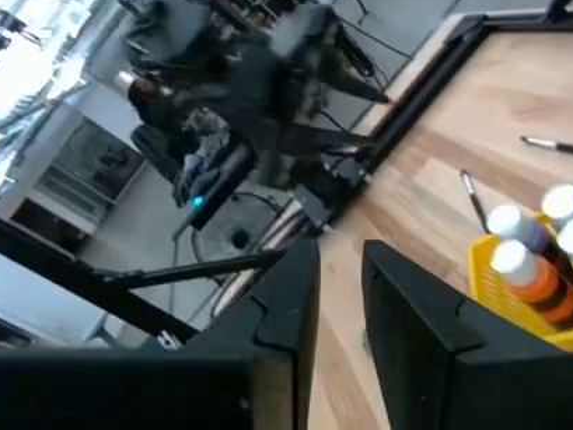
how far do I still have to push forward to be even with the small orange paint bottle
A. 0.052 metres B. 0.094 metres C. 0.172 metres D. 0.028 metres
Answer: C
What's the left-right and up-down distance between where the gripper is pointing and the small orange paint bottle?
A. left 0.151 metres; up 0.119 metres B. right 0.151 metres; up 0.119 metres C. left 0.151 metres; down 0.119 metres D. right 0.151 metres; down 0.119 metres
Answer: D
